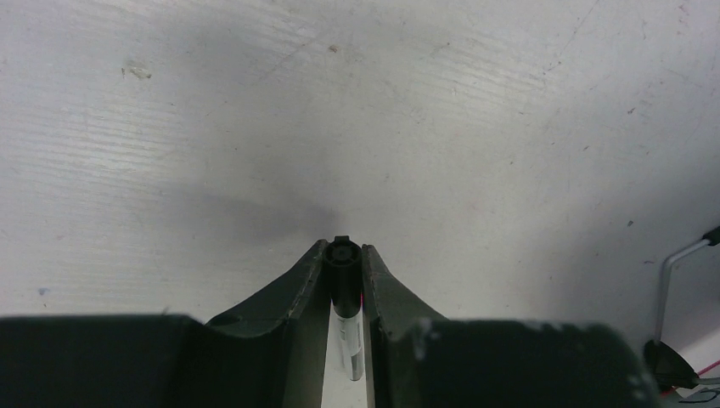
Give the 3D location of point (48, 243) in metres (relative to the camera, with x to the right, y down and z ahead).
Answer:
(-0.121, 0.014, 0.142)

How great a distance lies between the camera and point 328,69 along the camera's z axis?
14.9 cm

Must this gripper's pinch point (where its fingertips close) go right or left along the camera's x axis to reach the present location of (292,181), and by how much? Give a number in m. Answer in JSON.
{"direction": "left", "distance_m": 0.024}

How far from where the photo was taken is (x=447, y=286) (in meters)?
0.222

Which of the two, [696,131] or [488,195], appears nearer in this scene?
[488,195]

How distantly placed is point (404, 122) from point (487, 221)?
3.23 inches

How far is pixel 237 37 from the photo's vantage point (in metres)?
0.134

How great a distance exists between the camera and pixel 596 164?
0.722 feet

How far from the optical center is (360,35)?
0.482 ft

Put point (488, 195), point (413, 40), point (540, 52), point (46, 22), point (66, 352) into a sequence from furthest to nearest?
1. point (488, 195)
2. point (540, 52)
3. point (413, 40)
4. point (46, 22)
5. point (66, 352)

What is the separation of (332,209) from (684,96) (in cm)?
22.7

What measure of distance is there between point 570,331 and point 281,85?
13.7 centimetres

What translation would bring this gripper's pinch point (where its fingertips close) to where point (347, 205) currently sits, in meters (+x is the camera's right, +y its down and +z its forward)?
(0.000, -0.019, 0.028)

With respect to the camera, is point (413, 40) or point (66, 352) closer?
point (66, 352)

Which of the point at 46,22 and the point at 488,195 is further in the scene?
the point at 488,195

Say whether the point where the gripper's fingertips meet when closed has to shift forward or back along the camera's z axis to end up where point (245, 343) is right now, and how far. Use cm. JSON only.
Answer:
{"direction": "back", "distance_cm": 10.6}

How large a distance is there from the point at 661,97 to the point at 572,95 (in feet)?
0.228

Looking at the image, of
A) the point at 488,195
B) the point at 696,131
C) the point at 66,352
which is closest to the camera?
the point at 66,352

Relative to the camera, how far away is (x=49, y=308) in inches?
5.99

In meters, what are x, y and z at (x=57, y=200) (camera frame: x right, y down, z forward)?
(-0.113, -0.003, 0.137)

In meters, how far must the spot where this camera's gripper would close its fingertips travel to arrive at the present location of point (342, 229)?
0.033

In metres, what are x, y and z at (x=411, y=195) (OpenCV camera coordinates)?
(0.027, -0.006, 0.187)

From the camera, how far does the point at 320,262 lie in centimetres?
12.1

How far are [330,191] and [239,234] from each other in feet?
0.149

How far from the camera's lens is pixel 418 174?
0.601 feet

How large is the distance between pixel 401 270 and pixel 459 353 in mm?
175

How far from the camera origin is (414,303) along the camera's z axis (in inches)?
3.38
